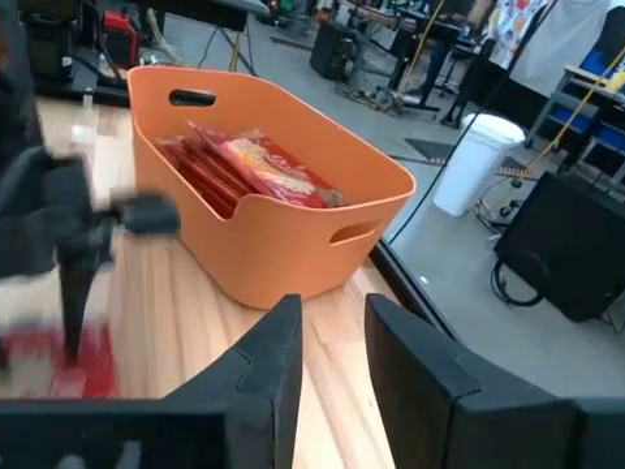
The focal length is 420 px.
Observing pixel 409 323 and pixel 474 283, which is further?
pixel 474 283

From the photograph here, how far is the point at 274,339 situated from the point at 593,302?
2386 mm

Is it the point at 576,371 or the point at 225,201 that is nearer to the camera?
the point at 225,201

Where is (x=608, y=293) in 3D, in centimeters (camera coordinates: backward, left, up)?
(-198.6, -137.2, -27.5)

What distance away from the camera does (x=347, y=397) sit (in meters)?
0.32

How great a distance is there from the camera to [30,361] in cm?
26.1

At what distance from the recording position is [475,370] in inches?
2.60

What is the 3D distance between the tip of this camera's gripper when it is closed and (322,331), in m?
0.27

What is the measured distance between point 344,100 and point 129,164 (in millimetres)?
3779

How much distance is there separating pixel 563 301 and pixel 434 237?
2.309ft

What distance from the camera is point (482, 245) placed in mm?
2517

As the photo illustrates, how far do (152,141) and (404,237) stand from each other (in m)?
1.98

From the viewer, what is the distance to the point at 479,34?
397.9 cm

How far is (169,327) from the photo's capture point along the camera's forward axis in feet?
1.06

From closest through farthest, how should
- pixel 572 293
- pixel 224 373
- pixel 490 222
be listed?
pixel 224 373 → pixel 572 293 → pixel 490 222

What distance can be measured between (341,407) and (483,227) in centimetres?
266.6

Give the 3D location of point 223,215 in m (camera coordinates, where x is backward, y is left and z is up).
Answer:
(-0.407, 0.087, 0.018)

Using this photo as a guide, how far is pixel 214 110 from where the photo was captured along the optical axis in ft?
1.65

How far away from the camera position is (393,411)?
8.3 cm

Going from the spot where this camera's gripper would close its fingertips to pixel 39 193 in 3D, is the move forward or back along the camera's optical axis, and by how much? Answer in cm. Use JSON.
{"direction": "forward", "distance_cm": 10.1}

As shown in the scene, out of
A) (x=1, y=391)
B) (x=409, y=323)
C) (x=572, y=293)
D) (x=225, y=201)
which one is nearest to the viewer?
(x=409, y=323)

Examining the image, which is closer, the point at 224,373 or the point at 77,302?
the point at 224,373

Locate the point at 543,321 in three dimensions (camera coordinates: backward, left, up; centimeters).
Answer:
(-204.8, -110.7, -41.5)

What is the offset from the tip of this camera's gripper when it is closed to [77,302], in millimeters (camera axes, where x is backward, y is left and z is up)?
(-136, 147, -22)

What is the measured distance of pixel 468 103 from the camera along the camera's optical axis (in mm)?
4535

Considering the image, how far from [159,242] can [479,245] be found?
2.40 meters

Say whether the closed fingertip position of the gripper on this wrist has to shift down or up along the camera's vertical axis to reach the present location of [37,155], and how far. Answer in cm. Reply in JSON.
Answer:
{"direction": "up", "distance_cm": 6.1}
